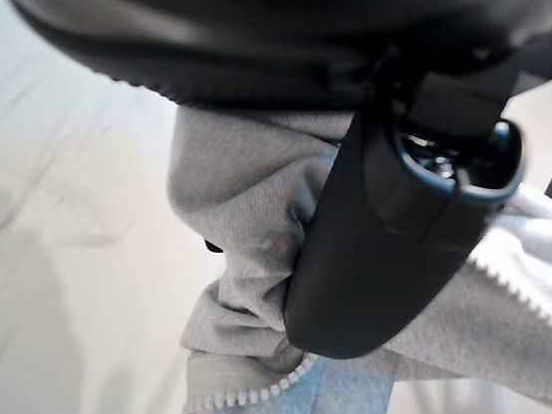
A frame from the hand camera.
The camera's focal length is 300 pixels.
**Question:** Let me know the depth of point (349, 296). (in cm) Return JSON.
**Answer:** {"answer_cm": 7.1}

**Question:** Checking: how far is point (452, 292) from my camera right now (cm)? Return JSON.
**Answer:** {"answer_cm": 9.1}

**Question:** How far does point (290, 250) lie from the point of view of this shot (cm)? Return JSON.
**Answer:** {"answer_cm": 8.1}

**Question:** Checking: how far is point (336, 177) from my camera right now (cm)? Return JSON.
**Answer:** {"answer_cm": 6.3}

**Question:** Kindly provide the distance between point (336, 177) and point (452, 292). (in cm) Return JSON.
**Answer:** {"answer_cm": 6.2}

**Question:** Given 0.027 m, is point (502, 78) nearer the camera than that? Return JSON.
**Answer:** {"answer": false}

